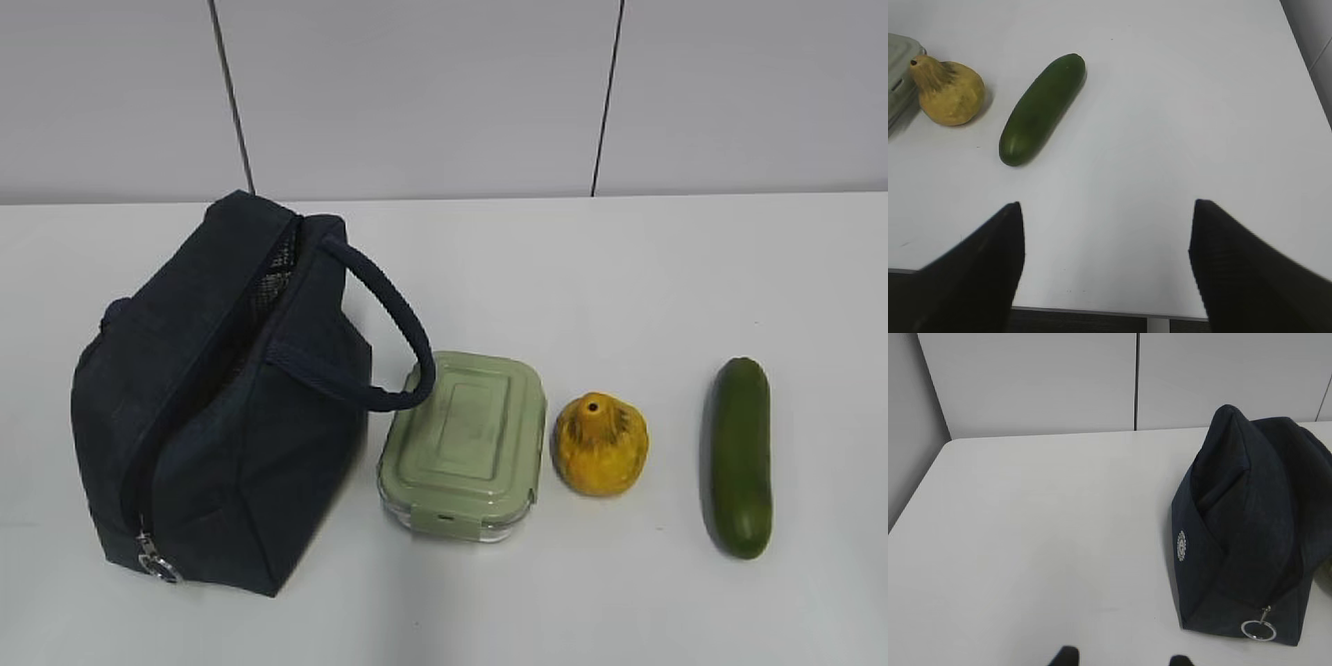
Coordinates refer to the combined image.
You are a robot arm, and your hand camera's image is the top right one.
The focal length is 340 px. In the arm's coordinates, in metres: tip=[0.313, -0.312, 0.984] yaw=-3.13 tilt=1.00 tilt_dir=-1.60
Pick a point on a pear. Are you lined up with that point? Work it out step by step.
Pear: at (950, 93)
Going straight down, the gripper lands at: (1089, 315)
Offset right in the picture ≈ -0.157 m
Offset up in the picture ≈ 0.219 m
Picture right, in the arm's axes = (cos(yaw), sin(yaw)) = (cos(-3.13), sin(-3.13)) = (-1.000, -0.012)
Picture up, in the arm's axes = (-sin(yaw), cos(yaw)) = (0.012, -1.000)
Move = offset right × picture right + offset up × picture up = -0.157 × (-1.000, -0.012) + 0.219 × (0.012, -1.000) = (0.160, -0.217) m
Goal = tip + move = (0.313, -0.312) + (0.160, -0.217) = (0.473, -0.529) m
Distance to move = √(0.160² + (-0.217)²) = 0.270 m
Lined up (within 0.02 m)? 0.270 ≥ 0.02, so no
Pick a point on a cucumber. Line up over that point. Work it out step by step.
Cucumber: at (1041, 108)
Going straight down, the gripper lands at: (1089, 315)
Offset right in the picture ≈ -0.060 m
Offset up in the picture ≈ 0.213 m
Picture right, in the arm's axes = (cos(yaw), sin(yaw)) = (cos(-3.13), sin(-3.13)) = (-1.000, -0.012)
Picture up, in the arm's axes = (-sin(yaw), cos(yaw)) = (0.012, -1.000)
Move = offset right × picture right + offset up × picture up = -0.060 × (-1.000, -0.012) + 0.213 × (0.012, -1.000) = (0.063, -0.212) m
Goal = tip + move = (0.313, -0.312) + (0.063, -0.212) = (0.376, -0.524) m
Distance to move = √(0.063² + (-0.212)²) = 0.221 m
Lined up before the move (within 0.02 m)? 0.221 ≥ 0.02, so no
